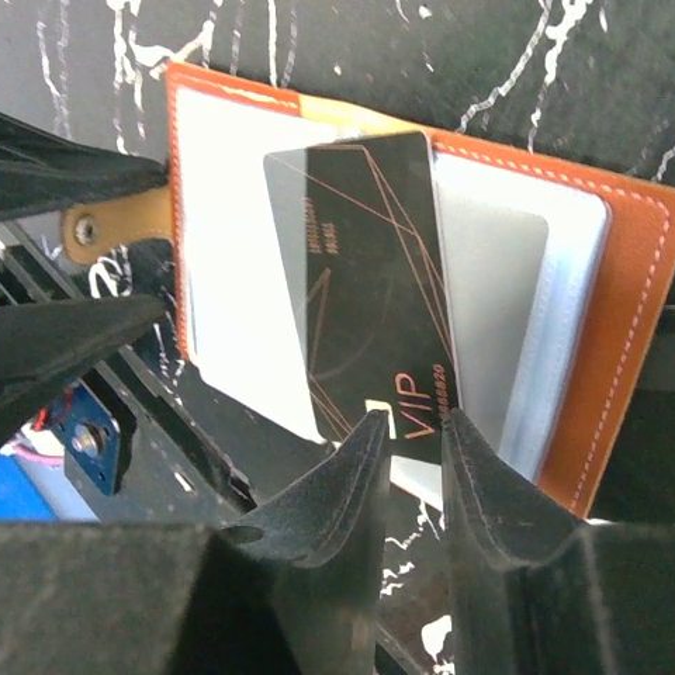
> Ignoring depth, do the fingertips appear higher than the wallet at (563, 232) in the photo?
no
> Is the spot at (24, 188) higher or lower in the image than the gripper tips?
higher
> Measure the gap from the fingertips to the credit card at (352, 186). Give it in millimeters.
61 mm
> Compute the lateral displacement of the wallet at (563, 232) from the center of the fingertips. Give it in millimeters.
31 mm to the right
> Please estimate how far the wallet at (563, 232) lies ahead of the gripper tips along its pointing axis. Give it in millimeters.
17 mm
